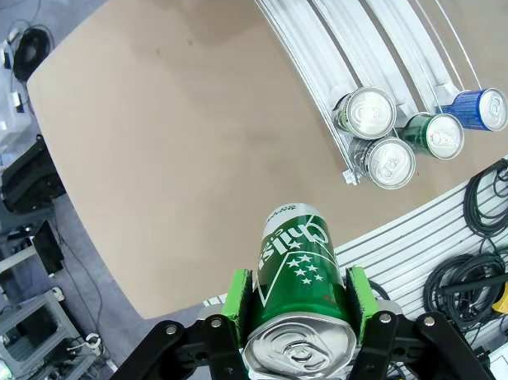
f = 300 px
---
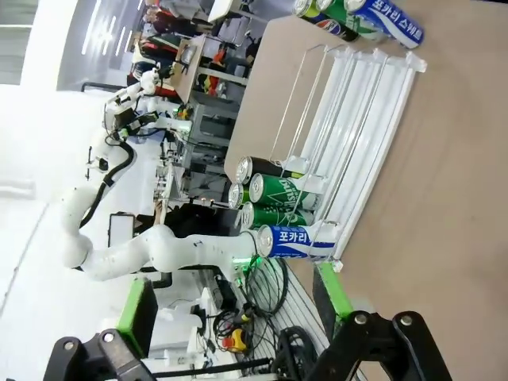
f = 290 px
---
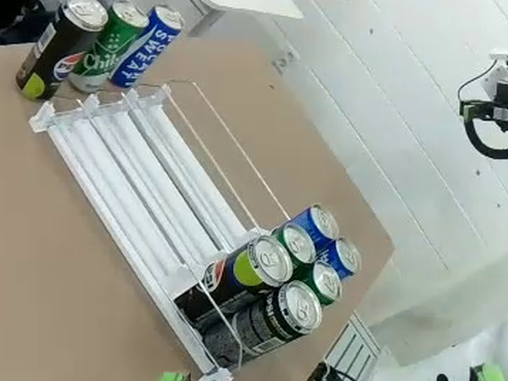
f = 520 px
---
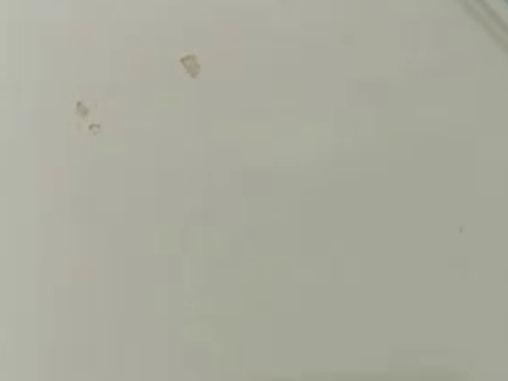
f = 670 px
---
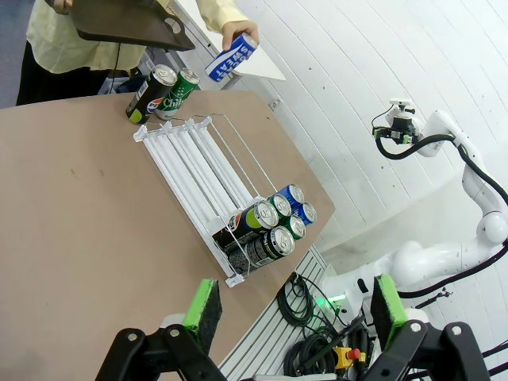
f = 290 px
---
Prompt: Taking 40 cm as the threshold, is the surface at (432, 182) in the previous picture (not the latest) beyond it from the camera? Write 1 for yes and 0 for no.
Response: 0

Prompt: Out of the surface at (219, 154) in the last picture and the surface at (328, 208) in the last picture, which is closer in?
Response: surface at (219, 154) in the last picture

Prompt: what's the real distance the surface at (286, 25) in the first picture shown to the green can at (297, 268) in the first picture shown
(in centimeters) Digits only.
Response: 39.0

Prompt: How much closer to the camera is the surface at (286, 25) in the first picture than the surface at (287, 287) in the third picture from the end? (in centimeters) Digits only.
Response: 10.6

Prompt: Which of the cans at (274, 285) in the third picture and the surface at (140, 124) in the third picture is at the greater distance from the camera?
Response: surface at (140, 124) in the third picture

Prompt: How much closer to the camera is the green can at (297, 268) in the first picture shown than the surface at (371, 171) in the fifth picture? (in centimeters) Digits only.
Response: 179.8

